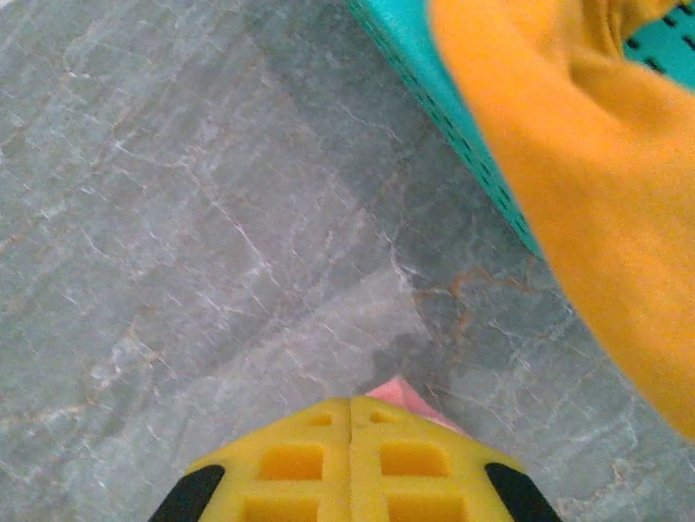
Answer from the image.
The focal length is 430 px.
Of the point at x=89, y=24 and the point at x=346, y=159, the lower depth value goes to the point at x=346, y=159.
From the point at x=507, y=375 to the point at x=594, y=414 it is 1.3 inches.
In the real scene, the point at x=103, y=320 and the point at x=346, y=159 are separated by 5.0 inches, point to point.
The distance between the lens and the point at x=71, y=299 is 7.3 inches.
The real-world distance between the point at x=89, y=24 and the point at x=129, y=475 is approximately 8.8 inches.
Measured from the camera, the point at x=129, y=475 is 6.5 inches away.
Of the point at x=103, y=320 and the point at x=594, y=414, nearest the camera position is the point at x=594, y=414.
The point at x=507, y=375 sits 6.1 inches from the camera.
